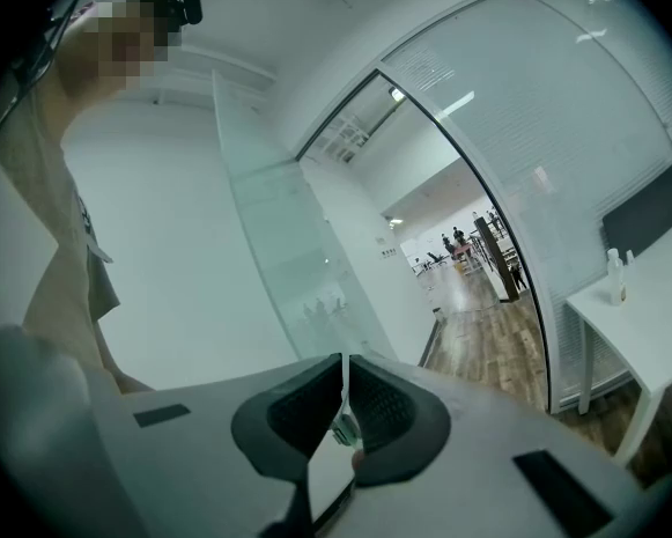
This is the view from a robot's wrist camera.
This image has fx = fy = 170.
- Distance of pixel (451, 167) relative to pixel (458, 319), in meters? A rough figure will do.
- about 2.3 meters
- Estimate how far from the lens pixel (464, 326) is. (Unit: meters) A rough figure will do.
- about 2.1 meters
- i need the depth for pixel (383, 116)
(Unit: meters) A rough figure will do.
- about 2.2 meters
